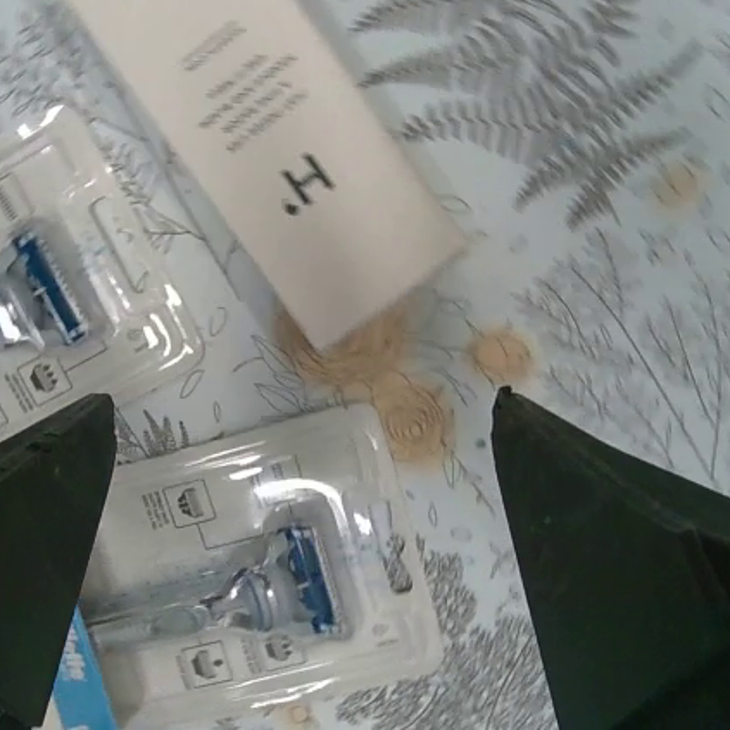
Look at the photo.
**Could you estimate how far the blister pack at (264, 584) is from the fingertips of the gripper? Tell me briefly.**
The separation between the fingertips and the blister pack at (264, 584) measures 11.1 cm.

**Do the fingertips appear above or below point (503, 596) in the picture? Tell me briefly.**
The fingertips appear above point (503, 596) in the picture.

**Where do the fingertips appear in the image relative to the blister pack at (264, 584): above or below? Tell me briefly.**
In the image, the fingertips are above the blister pack at (264, 584).

